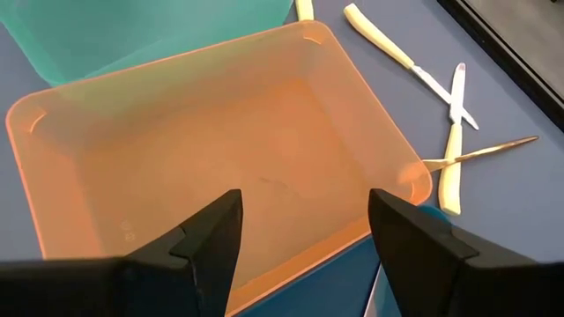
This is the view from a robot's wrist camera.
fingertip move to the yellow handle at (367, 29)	92 mm to the right, 82 mm up, 288 mm forward
